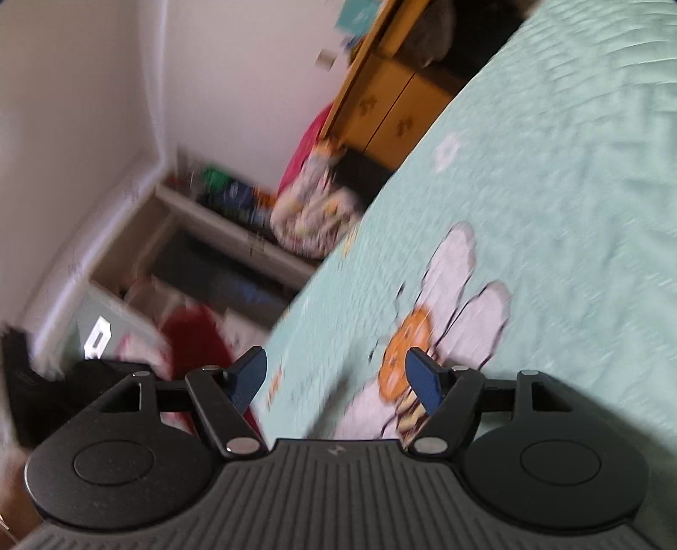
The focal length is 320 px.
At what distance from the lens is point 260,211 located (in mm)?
2717

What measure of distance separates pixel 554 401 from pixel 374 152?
121.7 cm

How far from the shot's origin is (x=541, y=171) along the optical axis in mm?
126

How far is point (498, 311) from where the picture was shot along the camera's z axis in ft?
0.391

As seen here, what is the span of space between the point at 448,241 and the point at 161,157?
3.116m

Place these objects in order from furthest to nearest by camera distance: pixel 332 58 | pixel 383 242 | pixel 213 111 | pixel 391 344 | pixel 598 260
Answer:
pixel 213 111 → pixel 332 58 → pixel 383 242 → pixel 391 344 → pixel 598 260

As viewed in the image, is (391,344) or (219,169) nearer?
(391,344)

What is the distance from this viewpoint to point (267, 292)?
4421 mm

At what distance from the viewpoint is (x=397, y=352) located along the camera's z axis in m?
0.193

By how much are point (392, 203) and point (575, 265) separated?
12.68 inches

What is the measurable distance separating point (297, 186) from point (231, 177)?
139.6 centimetres

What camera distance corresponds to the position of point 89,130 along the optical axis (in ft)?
5.466

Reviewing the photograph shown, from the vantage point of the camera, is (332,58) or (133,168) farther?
(133,168)

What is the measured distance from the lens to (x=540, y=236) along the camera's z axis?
11.2 cm

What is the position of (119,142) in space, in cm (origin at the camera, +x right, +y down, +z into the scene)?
(-188.6, -114.9, 209.5)

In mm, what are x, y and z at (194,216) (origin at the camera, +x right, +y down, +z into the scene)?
(-1253, -508, 2556)

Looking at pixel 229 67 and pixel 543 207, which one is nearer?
pixel 543 207

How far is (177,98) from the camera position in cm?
186.8

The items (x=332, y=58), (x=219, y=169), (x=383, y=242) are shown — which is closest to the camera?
(x=383, y=242)

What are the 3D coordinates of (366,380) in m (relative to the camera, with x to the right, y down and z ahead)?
(0.020, 0.074, 0.216)

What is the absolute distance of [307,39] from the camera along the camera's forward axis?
1.291 m

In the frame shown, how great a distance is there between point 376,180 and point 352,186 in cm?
9.6

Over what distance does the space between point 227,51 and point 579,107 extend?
1978 millimetres
